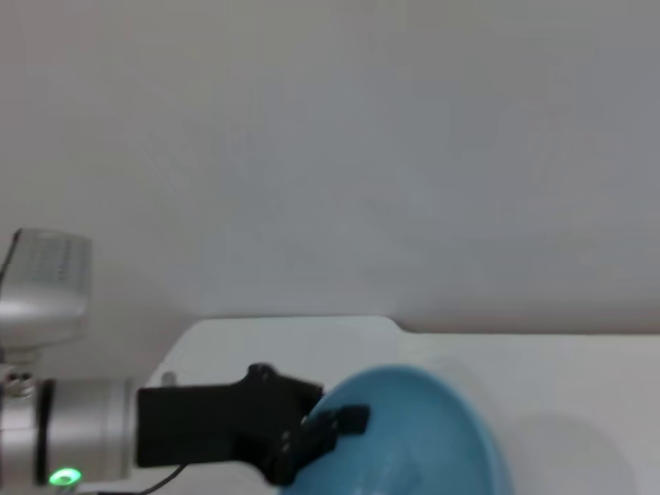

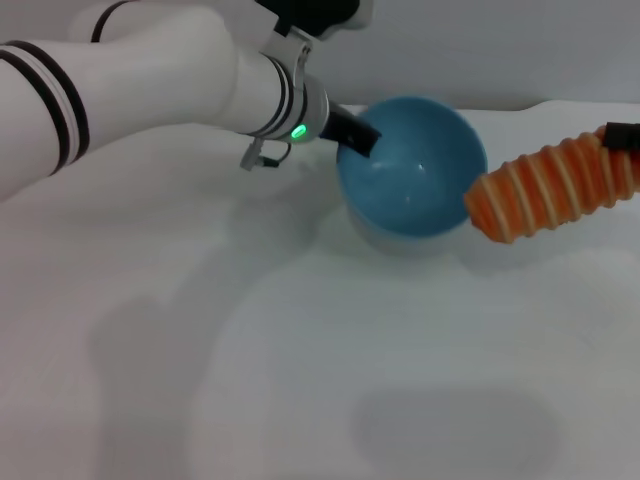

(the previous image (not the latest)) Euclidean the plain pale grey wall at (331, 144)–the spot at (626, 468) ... 30.1 centimeters
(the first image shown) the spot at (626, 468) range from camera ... 39.6 centimeters
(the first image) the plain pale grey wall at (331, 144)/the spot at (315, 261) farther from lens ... the spot at (315, 261)
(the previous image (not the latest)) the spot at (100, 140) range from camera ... 63.2 centimeters
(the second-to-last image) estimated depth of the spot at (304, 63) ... 43.4 centimeters
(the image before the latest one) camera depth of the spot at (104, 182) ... 69.4 centimeters
